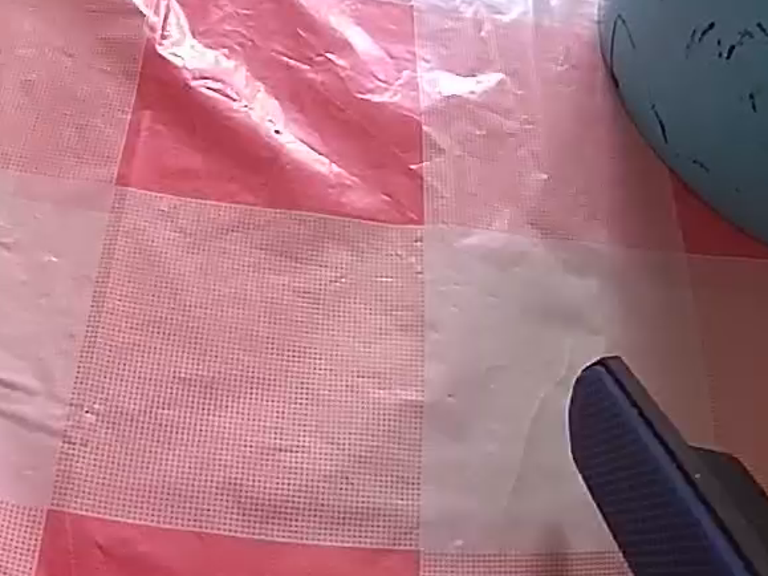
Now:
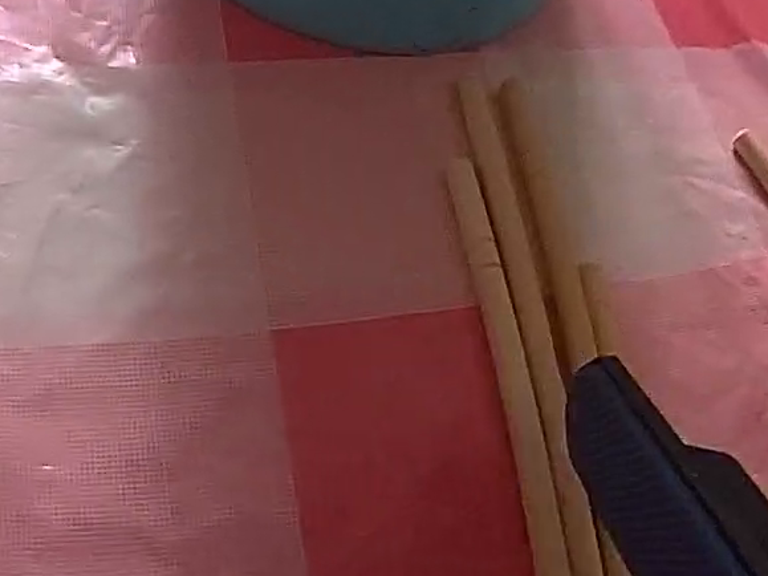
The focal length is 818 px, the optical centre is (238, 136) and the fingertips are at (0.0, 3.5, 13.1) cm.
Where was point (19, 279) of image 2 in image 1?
[508, 478]
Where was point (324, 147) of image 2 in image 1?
[766, 355]
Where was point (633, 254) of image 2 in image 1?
out of view
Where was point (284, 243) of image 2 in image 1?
[738, 452]
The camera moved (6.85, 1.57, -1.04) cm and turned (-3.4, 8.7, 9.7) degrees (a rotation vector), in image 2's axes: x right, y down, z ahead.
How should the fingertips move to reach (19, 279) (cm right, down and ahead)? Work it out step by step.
Match in image 1: (508, 478)
Lens distortion: too large to triangulate
Depth by eye ≈ 13.3 cm
Right of the camera ≈ -3.7 cm
Down from the camera ≈ 2.4 cm
Offset = (right, down, depth) - fingertips = (-3.7, 2.4, 13.3) - (0.0, 3.5, 13.1) = (-3.7, -1.1, 0.2) cm
Between the fingers? maybe
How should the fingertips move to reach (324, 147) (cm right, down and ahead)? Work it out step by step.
Match in image 1: (766, 355)
Lens distortion: too large to triangulate
Depth by eye ≈ 15.4 cm
Right of the camera = (x - centre x) * depth / focal length = (324 - 238) * 15.4 / 818 = 1.6 cm
Down from the camera = (y - centre y) * depth / focal length = (147 - 136) * 15.4 / 818 = 0.2 cm
Offset = (right, down, depth) - fingertips = (1.6, 0.2, 15.4) - (0.0, 3.5, 13.1) = (1.6, -3.3, 2.3) cm
Between the fingers? no
